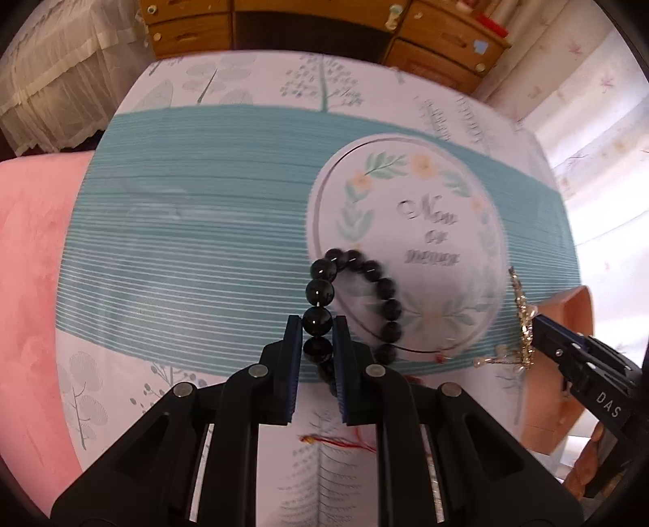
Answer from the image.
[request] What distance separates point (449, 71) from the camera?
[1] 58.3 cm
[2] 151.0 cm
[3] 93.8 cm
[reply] [1]
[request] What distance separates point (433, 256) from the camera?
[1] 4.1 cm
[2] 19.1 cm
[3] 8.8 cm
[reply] [2]
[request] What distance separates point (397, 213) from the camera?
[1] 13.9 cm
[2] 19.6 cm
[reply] [2]
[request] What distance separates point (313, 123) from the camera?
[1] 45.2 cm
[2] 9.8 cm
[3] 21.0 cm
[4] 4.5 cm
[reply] [3]
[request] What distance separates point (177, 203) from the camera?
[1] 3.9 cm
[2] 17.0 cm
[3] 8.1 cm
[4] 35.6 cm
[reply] [2]
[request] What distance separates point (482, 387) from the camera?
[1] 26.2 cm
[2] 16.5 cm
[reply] [2]
